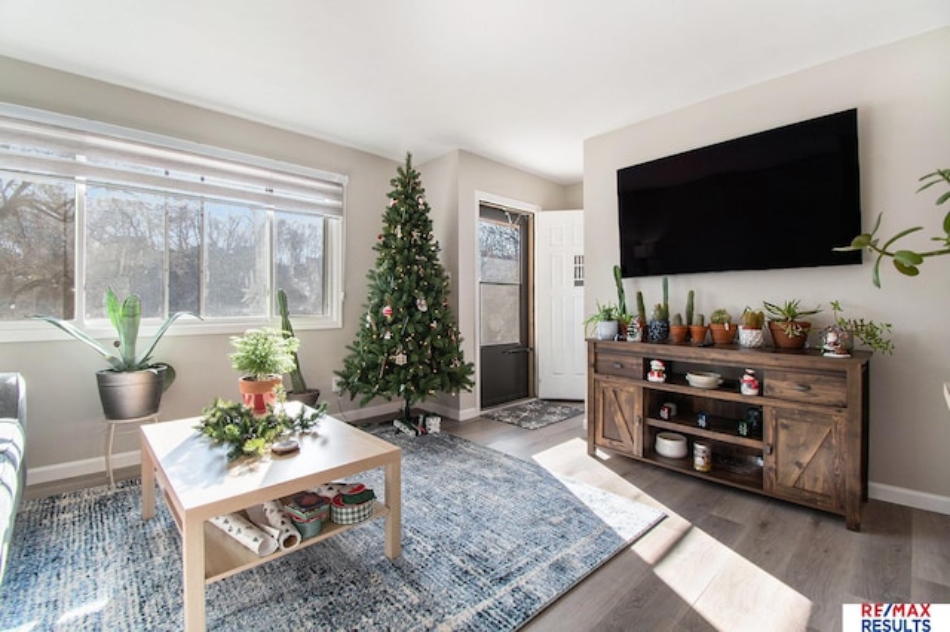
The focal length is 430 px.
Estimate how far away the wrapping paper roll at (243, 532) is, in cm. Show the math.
Edge pixels: (220, 515), (273, 552)
True size ≈ 22.0 cm
Size in pixels = √((273 - 220)² + (552 - 515)²) = 65 px
Depth = focal length × true size / size in pixels = 430 × 22.0 / 65 = 145.5 cm
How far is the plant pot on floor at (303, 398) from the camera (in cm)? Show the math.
Edge pixels: (286, 391), (318, 400)
True size ≈ 25.4 cm
Size in pixels = √((318 - 286)² + (400 - 391)²) = 33 px
Depth = focal length × true size / size in pixels = 430 × 25.4 / 33 = 331.0 cm
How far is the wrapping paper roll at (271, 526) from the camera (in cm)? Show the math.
Edge pixels: (260, 504), (290, 549)
True size ≈ 19.4 cm
Size in pixels = √((290 - 260)² + (549 - 504)²) = 54 px
Depth = focal length × true size / size in pixels = 430 × 19.4 / 54 = 154.5 cm
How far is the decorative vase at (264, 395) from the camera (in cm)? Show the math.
Edge pixels: (239, 388), (283, 388)
True size ≈ 22.3 cm
Size in pixels = 283 - 239 = 44 px
Depth = focal length × true size / size in pixels = 430 × 22.3 / 44 = 217.9 cm
